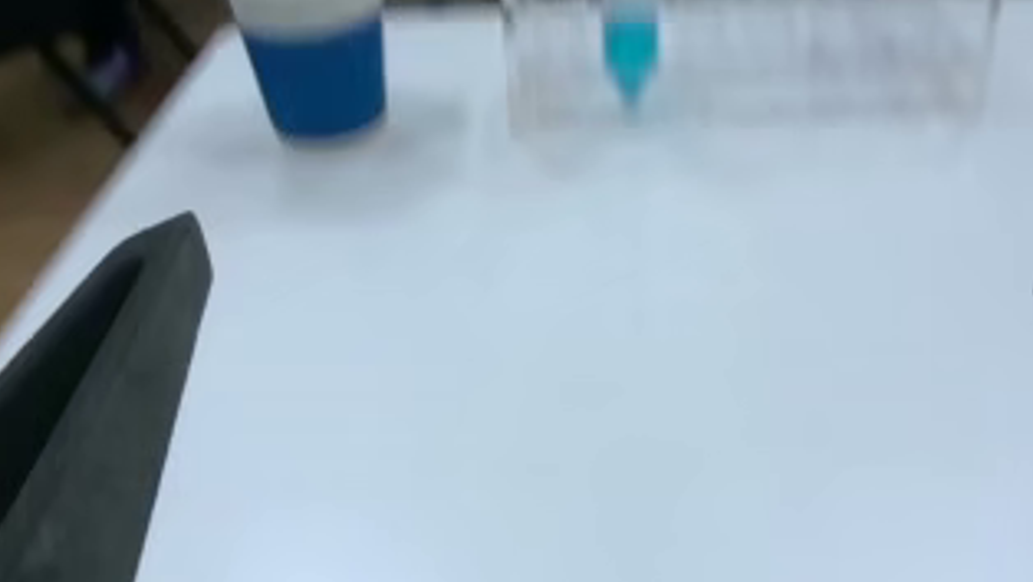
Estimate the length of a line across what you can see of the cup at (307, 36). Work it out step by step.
Real size: about 6.5 cm
Endpoints: (249, 55), (381, 14)
Size in pixels = sqrt((381 - 249)^2 + (55 - 14)^2) = 138 px
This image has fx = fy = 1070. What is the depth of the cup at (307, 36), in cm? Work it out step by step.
Distance from the camera = focal length * real size / size in pixels = 1070 * 6.5 / 138 = 50.4 cm
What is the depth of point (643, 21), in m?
0.513
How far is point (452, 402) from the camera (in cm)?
37.7
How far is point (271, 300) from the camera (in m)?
0.433
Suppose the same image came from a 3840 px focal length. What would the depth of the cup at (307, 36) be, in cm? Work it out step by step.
Distance from the camera = focal length * real size / size in pixels = 3840 * 6.5 / 138 = 180.9 cm
